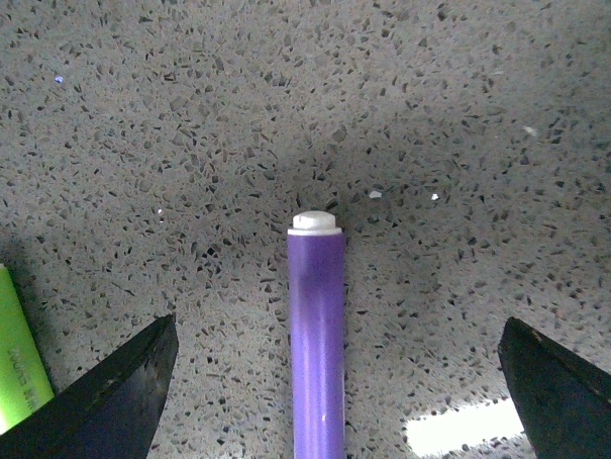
Prompt: Give me the in-plane correction for aiming the gripper at the purple pen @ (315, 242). In cm, please. Positive means left and down.
Response: [0.4, -1.6]

Prompt: Give the along-axis distance from the fingertip plane to the purple pen. In cm, please.
Response: 1.9

